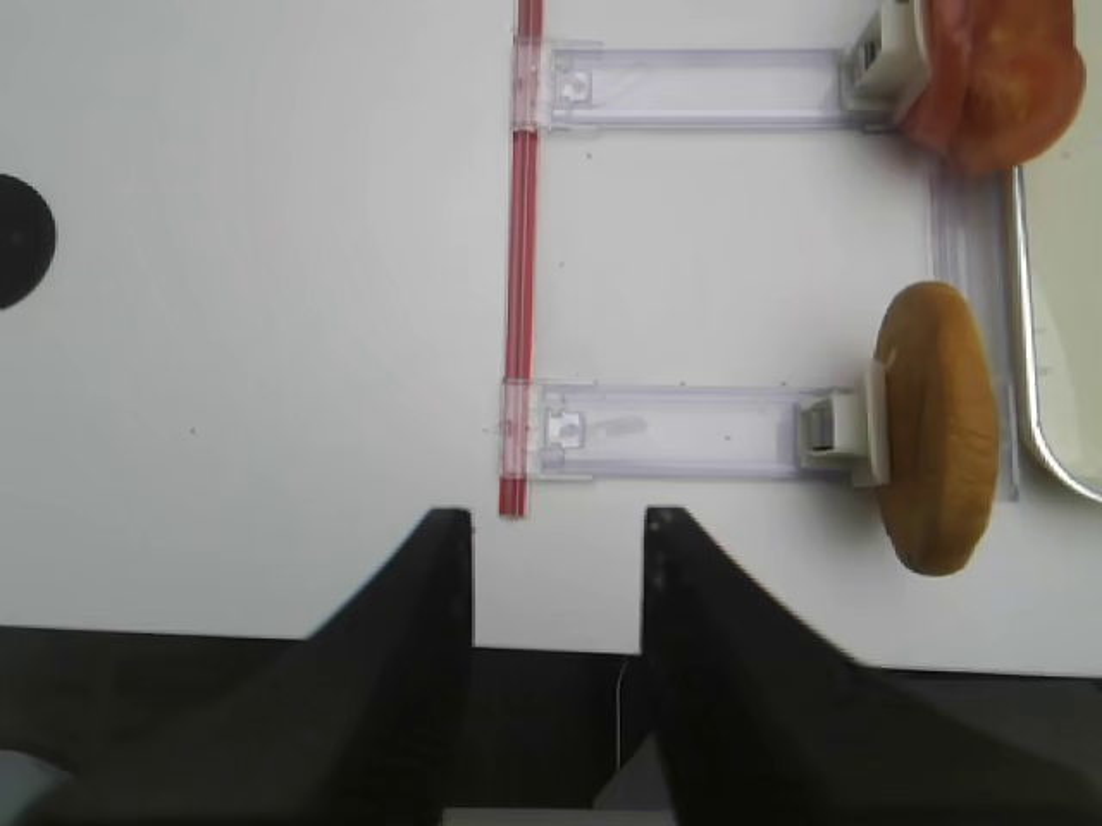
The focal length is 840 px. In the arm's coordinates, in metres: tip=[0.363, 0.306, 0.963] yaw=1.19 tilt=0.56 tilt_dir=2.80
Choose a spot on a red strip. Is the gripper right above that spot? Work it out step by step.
Red strip: pixel (522, 339)
Where the gripper would land: (567, 543)
Gap right in the image: about -0.017 m
Gap up in the image: about 0.079 m
Image right, in the arm's axes = (cos(yaw), sin(yaw)) = (cos(1.19), sin(1.19)) = (0.372, 0.928)
Image up, in the arm's axes = (-sin(yaw), cos(yaw)) = (-0.928, 0.372)
Move = gap right * image right + gap up * image up = -0.017 * (0.372, 0.928) + 0.079 * (-0.928, 0.372) = (-0.080, 0.014) m
Goal = tip + move = (0.363, 0.306) + (-0.080, 0.014) = (0.283, 0.320) m
Length of the move = sqrt((-0.080)^2 + 0.014^2) = 0.081 m
Lined up (within 0.02 m)? 0.081 >= 0.02, so no
